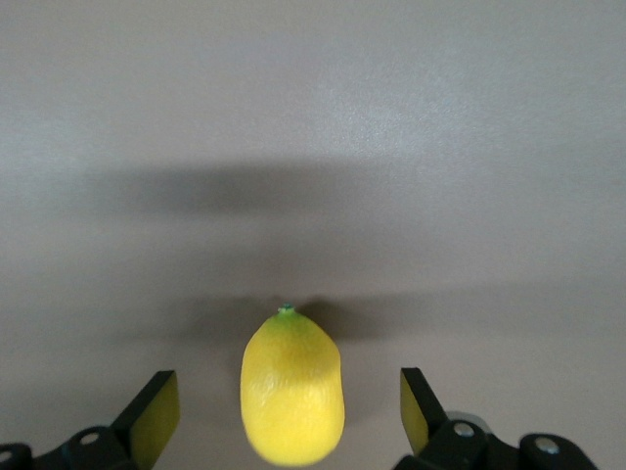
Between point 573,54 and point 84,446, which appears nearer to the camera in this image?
point 84,446

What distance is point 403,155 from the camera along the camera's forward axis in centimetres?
21.9

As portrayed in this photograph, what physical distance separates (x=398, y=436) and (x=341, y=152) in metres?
0.193

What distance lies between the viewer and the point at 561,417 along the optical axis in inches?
9.75

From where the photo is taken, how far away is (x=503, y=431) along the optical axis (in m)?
0.252

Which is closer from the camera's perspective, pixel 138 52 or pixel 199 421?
pixel 138 52

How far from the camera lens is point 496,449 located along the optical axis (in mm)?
102

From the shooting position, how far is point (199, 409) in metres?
0.258

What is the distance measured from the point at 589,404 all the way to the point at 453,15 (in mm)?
256

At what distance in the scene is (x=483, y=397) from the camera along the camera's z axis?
0.811ft

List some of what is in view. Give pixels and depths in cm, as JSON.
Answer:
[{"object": "lemon", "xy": [291, 387], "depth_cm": 19.3}]

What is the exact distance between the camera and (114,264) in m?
0.240

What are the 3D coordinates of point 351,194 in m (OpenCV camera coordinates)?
(0.021, -0.025, 0.225)

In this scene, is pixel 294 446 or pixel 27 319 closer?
pixel 294 446

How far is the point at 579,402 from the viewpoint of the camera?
0.804ft

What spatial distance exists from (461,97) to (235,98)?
0.128 m

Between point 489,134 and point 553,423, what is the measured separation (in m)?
0.194

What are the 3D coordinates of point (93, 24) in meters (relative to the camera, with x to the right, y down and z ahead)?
(-0.125, -0.120, 0.212)
